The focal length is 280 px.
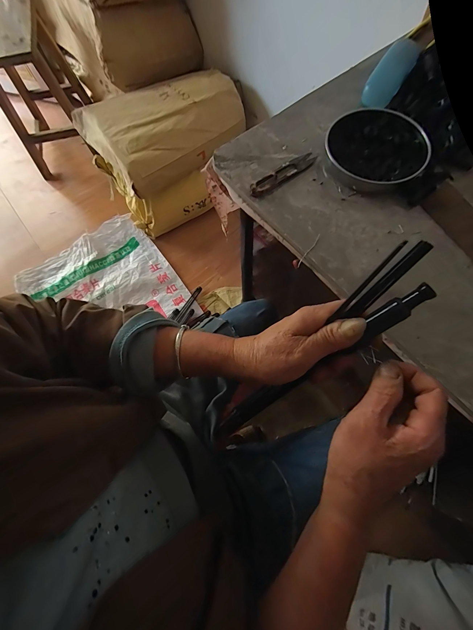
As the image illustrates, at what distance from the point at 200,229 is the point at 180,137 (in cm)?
38.5

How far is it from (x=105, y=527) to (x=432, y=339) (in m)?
0.36

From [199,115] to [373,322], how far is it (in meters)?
1.23

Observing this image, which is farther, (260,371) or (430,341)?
(430,341)

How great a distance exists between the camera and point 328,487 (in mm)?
221

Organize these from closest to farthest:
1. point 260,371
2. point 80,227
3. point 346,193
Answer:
point 260,371 < point 346,193 < point 80,227

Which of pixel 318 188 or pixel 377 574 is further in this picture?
pixel 377 574

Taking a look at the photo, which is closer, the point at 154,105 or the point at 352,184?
the point at 352,184

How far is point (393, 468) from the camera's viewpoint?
0.653 feet

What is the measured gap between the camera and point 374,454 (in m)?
0.20

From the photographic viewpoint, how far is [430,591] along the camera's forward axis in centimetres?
71.5

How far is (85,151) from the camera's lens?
1618mm

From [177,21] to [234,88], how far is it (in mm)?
395

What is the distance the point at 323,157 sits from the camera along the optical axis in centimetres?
43.3

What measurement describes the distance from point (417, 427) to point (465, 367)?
0.555ft

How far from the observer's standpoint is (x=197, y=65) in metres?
1.31

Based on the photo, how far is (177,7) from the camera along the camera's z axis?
1.17 meters

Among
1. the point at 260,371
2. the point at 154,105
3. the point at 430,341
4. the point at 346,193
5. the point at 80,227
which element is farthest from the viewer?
the point at 80,227

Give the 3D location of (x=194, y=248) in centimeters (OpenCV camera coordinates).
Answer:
(-20.0, -31.7, 133.7)

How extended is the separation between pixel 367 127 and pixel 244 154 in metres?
0.19

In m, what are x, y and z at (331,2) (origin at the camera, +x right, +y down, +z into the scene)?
(0.473, -1.552, 1.400)

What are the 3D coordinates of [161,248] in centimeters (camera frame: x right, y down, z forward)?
(-34.9, -30.7, 130.9)

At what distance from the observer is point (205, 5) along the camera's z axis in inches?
47.09
